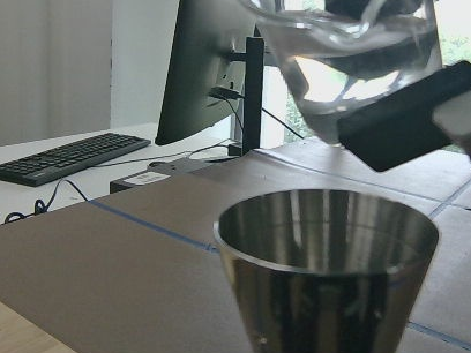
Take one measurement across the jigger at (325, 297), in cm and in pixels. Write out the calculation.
True span ≈ 6.0 cm
Edge pixels: (236, 297), (415, 297)
Span in pixels = 415 − 236 = 179 px
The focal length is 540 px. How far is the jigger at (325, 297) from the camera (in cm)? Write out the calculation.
Depth = focal length × true span ÷ span in pixels = 540 × 6.0 ÷ 179 = 18.1 cm
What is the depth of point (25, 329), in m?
0.426
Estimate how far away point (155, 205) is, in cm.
76.5
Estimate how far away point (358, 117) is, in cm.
13.9
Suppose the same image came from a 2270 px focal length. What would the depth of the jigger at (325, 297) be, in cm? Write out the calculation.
Depth = focal length × true span ÷ span in pixels = 2270 × 6.0 ÷ 179 = 76.1 cm
